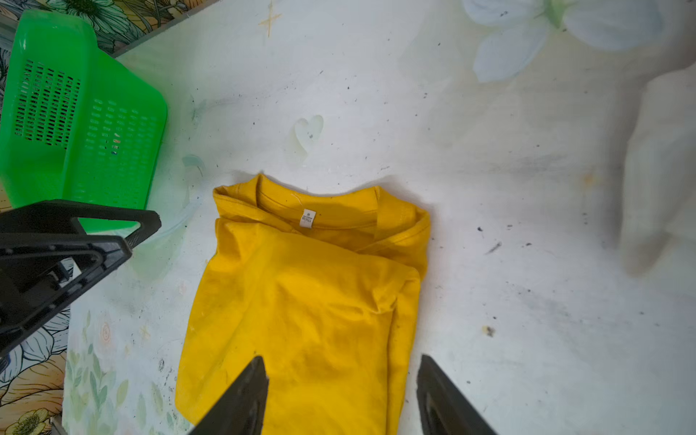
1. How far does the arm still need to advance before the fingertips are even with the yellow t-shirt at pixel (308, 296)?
Around 2.8in forward.
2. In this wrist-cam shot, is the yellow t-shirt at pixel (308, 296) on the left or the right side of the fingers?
Going by the photo, left.
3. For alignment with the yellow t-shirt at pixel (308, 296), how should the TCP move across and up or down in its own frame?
The gripper should go 0.8in left and 1.2in down.
